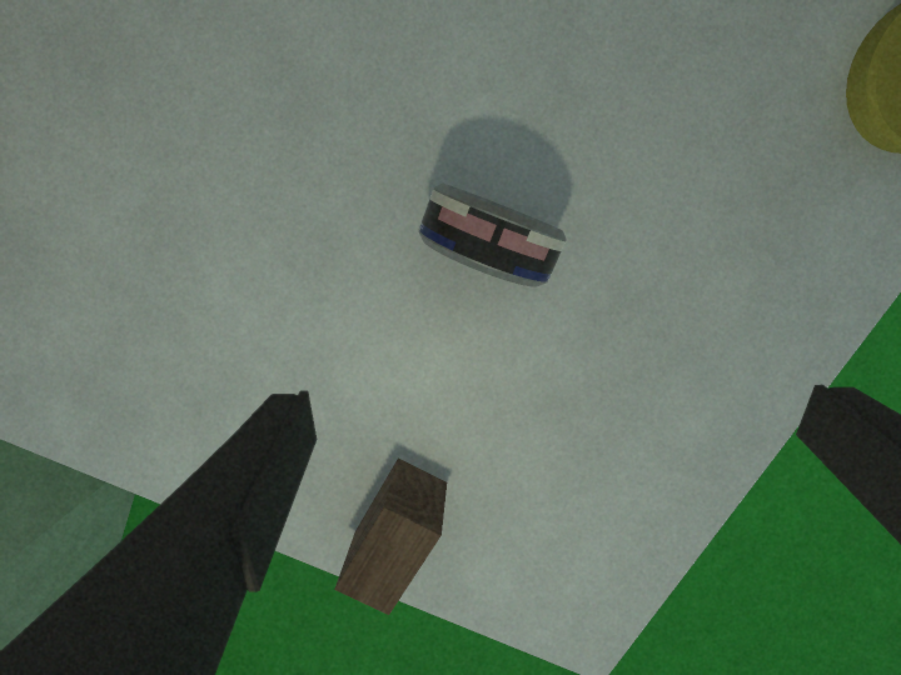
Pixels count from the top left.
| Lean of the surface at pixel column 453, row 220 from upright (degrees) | 55 |
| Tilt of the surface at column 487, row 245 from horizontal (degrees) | 3 |
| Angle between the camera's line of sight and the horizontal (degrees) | 73 |
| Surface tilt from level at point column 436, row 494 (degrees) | 90 |
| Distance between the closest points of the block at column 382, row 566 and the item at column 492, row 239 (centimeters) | 18 |
